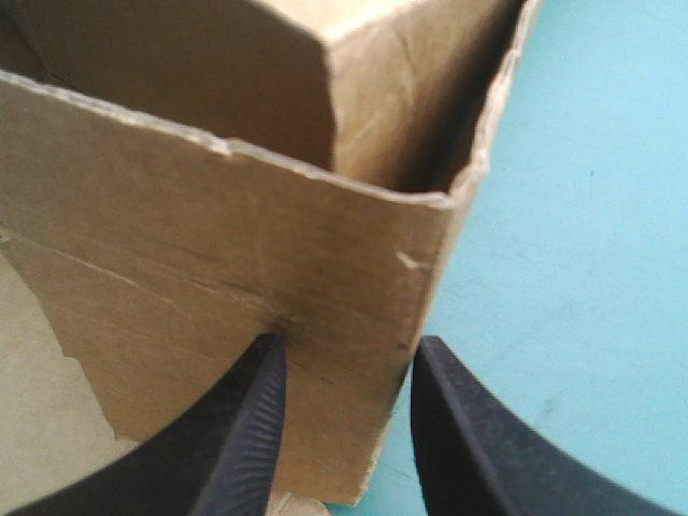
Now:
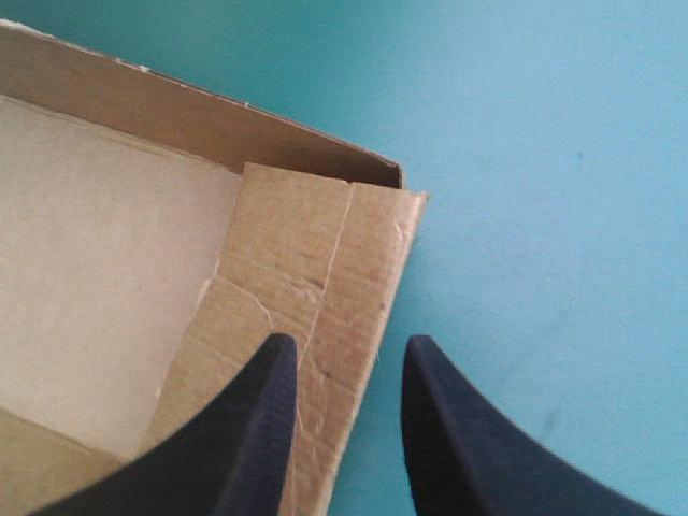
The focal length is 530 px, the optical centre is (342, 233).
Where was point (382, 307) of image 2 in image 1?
moved
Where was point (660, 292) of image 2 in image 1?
[667, 303]
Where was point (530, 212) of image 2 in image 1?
[543, 209]
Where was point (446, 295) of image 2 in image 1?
[452, 264]
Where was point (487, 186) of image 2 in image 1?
[504, 180]
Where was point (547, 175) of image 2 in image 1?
[562, 183]
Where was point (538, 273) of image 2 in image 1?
[546, 262]
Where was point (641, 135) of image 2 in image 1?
[649, 169]
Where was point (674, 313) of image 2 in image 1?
[682, 324]
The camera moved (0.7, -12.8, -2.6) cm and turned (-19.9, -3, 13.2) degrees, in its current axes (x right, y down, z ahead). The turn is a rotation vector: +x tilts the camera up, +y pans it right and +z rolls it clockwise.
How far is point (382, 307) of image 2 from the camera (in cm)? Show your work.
In image 1: it moved, so can't triangulate
Depth by eye ≈ 17.2 cm
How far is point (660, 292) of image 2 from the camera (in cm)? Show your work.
In image 1: (667, 303)
Lens distortion: small
With the camera's turn undone = (667, 303) rotated by (19.9, 3, -13.2) degrees = (707, 31)
Shift in y = 31 − 292 = -261 px
Pixels from centre = 31 − 233 = -202 px
Depth = (focal length × move down − pixels from centre × move ahead) / shift = (530 × (-12.8) − (-202) × (-2.6)) / (-261) = (-6784 − 525.2) / (-261) = -7309.2 / (-261) = 28.0 cm
